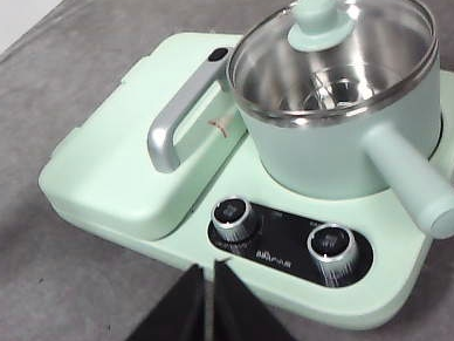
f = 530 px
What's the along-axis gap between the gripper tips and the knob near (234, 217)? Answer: 10.4 inches
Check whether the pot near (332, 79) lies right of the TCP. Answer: yes
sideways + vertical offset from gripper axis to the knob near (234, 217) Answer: 0.9 inches to the right; 4.9 inches down
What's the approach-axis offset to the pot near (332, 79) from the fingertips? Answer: 12.0 inches
